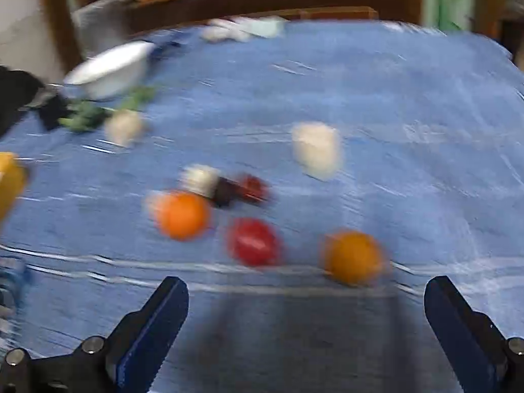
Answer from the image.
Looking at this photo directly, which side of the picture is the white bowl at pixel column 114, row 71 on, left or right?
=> left
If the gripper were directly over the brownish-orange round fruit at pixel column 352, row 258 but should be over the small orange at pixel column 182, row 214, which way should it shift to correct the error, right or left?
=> left
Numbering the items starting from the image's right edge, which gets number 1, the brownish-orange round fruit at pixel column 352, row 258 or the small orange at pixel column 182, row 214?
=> the brownish-orange round fruit
